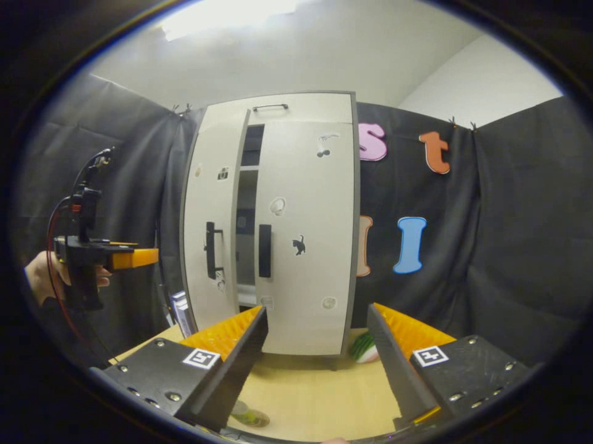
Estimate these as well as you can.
Next, the distance between the spot at (444, 150) and the spot at (453, 287). Report lengths in inches.
34.3
Identify the one closer to the camera: the spot at (453, 287) or the spot at (194, 165).
spot at (194, 165)
need distance the spot at (186, 216) to the spot at (199, 211)
Report lengths in inches.
2.5
How far apart, point to point, are the spot at (194, 165) and the spot at (406, 93) in inches?
95.4
